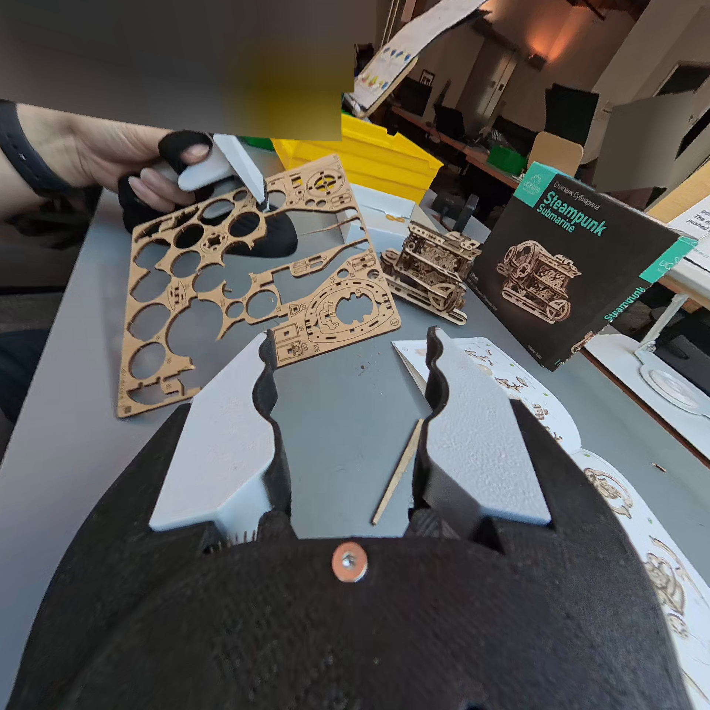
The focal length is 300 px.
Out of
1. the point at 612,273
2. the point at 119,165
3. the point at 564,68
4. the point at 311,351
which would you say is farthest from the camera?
the point at 564,68

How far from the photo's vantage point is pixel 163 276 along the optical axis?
280mm

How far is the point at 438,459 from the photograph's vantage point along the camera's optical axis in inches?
2.83

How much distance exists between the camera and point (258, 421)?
0.271ft

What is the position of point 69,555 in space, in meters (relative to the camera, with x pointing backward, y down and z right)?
(-0.055, 0.037, -0.052)

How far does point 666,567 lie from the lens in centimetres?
21.4

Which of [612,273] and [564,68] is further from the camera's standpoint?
[564,68]

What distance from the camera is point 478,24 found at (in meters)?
4.660

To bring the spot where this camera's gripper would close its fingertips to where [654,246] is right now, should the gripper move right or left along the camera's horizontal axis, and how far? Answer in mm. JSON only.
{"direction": "right", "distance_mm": 272}

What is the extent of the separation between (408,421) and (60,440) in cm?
22.4

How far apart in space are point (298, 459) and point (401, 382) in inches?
4.80

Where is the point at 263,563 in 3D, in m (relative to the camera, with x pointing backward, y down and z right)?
(-0.050, 0.035, -0.015)

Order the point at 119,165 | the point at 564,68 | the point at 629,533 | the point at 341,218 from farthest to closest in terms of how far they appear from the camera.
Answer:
the point at 564,68
the point at 341,218
the point at 119,165
the point at 629,533

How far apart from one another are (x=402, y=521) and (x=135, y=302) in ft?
0.772

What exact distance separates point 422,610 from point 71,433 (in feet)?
0.696

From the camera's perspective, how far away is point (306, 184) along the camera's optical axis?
22.9 cm

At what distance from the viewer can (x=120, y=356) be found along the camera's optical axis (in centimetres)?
21.2

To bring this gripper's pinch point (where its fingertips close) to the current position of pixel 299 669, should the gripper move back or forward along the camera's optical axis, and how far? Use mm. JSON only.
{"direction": "back", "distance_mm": 114}

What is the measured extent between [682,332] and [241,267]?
1.348 meters

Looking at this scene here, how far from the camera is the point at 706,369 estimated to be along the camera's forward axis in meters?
0.933

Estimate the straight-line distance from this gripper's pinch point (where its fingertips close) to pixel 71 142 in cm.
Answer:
29.6

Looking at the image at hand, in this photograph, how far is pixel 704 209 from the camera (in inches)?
13.52

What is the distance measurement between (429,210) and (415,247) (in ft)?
1.376

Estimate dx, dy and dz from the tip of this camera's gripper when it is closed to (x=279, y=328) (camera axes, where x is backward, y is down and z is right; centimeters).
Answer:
(-3.0, -0.3, -4.5)

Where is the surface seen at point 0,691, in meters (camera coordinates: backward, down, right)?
(-0.107, 0.121, -0.127)

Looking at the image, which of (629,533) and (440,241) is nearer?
(629,533)

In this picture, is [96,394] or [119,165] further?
[119,165]
